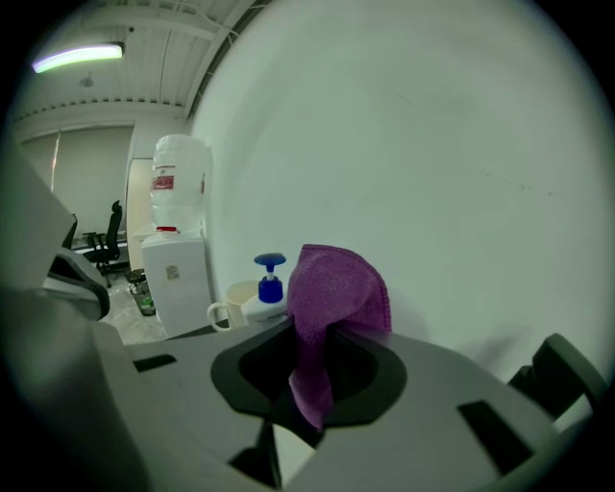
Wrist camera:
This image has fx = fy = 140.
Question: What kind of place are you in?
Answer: An indoor office-like room

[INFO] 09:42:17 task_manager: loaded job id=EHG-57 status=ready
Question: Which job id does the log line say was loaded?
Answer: The loaded job id is EHG-57.

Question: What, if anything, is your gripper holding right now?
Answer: The gripper is holding a purple cloth.

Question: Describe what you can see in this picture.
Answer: A gripper holds a purple cloth in front of a pale wall, with a blue-topped pump bottle and a mug behind it, and a water cooler and an office chair further back on the left.

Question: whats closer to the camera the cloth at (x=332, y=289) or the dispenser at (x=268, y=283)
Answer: the cloth

